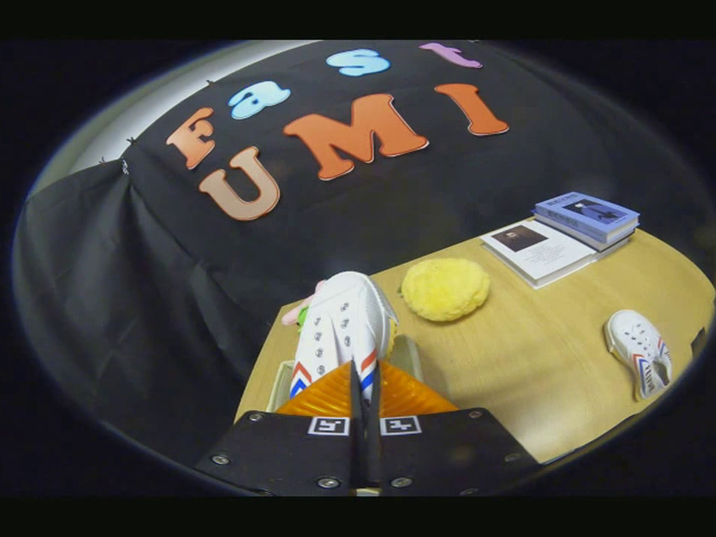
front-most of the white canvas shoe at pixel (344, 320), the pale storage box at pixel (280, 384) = The white canvas shoe.
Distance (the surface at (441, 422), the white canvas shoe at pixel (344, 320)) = 10.7 centimeters.
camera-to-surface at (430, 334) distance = 41.8 centimeters.
